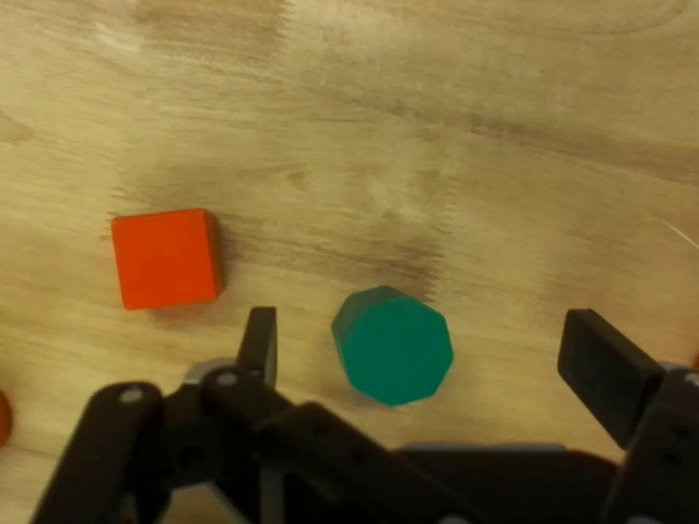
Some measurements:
Would you say the surface at [645, 350] lies more than 50 cm from where the camera is?
no
Tell me if the surface at [186, 143] is nearer to the camera than 14 cm.
no
please estimate depth for the surface at [538, 84]
[centimeters] Just the number.
22.6
